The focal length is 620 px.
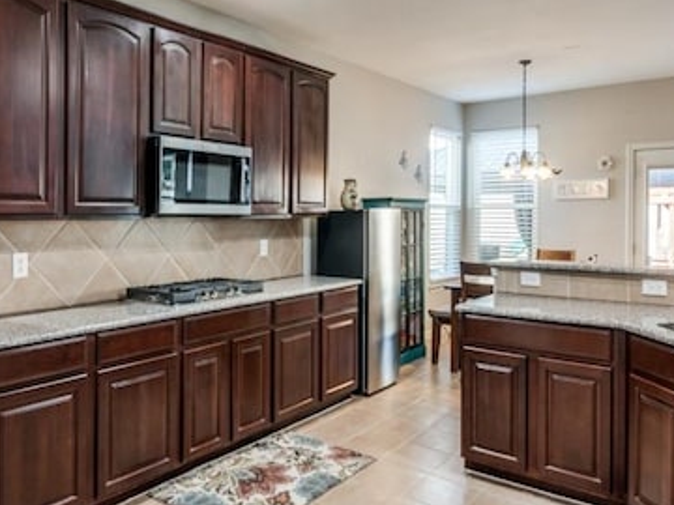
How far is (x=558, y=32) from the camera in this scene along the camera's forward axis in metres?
4.65

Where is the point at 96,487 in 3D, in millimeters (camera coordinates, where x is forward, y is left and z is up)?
(2728, 1098, -1071)

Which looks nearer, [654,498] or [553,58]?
[654,498]

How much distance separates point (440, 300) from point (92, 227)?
4.44 m

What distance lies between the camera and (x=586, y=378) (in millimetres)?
2917

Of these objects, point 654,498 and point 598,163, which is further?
point 598,163

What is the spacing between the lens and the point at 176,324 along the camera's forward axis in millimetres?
3110

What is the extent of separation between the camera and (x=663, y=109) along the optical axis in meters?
6.16

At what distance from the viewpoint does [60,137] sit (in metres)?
2.84

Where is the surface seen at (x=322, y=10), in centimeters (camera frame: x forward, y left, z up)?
(410, 10, 159)

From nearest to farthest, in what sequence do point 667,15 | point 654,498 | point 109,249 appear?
point 654,498 < point 109,249 < point 667,15

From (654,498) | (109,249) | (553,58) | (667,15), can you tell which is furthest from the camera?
(553,58)

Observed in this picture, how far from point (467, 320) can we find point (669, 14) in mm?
2667

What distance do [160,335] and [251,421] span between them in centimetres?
94

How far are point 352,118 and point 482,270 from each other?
177 cm

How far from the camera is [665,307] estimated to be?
3264 millimetres

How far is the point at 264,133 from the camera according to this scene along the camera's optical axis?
4069 mm

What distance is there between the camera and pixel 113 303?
3342 mm

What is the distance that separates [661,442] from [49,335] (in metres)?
2.58

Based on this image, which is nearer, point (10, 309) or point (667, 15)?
point (10, 309)

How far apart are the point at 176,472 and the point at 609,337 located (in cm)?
226

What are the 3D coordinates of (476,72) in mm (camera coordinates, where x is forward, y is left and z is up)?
(5878, -1296, 1686)

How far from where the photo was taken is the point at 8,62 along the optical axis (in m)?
2.63
